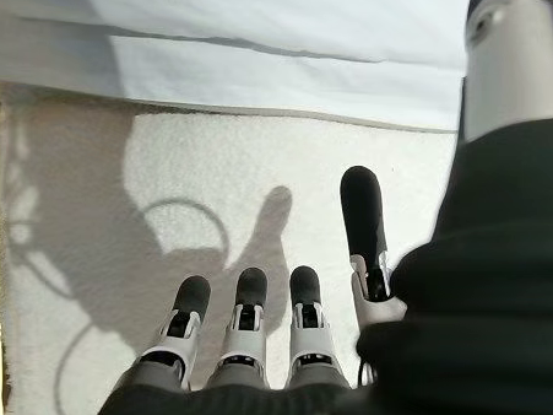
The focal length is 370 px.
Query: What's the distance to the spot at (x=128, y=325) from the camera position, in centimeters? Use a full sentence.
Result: The depth of the spot at (x=128, y=325) is 26.2 cm.
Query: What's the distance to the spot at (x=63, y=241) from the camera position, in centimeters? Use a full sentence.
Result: The depth of the spot at (x=63, y=241) is 26.4 cm.
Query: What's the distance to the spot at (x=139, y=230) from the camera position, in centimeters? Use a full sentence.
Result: The depth of the spot at (x=139, y=230) is 26.3 cm.
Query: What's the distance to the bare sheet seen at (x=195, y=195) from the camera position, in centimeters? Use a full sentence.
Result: The depth of the bare sheet seen at (x=195, y=195) is 25.9 cm.
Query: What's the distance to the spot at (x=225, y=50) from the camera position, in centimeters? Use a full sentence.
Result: The depth of the spot at (x=225, y=50) is 24.7 cm.
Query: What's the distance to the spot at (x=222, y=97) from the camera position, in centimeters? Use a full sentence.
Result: The depth of the spot at (x=222, y=97) is 24.8 cm.
